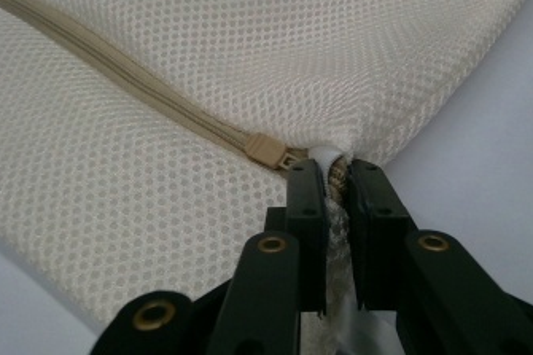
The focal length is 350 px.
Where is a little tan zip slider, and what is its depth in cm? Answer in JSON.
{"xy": [264, 148], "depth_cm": 13.5}
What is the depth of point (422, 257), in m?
0.064
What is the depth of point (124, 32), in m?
0.171
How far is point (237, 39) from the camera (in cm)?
17.6
